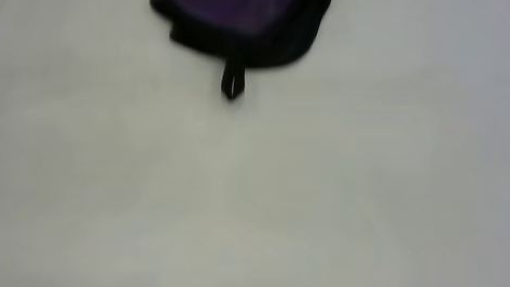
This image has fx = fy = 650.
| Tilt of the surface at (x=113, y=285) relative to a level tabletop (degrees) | 0 |
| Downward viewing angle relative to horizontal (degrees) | 64 |
